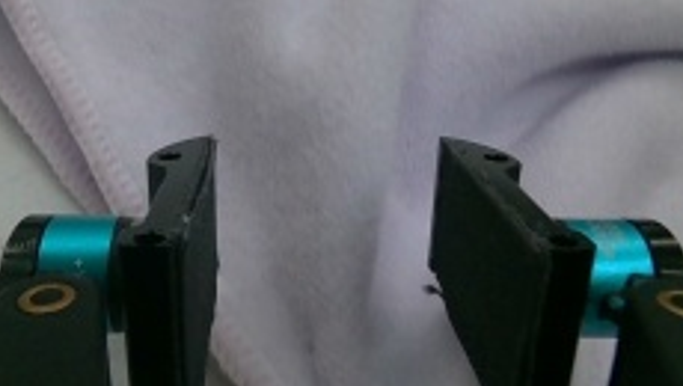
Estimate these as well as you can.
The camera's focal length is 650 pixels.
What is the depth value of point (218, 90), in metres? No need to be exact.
That's 0.13 m.
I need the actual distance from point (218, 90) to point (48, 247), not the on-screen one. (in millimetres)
The distance is about 63 mm.
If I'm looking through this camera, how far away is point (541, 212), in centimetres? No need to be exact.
8 cm from the camera.
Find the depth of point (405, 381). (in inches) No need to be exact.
Its depth is about 4 in.
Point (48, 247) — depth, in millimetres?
Estimated at 75 mm.
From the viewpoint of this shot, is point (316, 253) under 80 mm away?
No
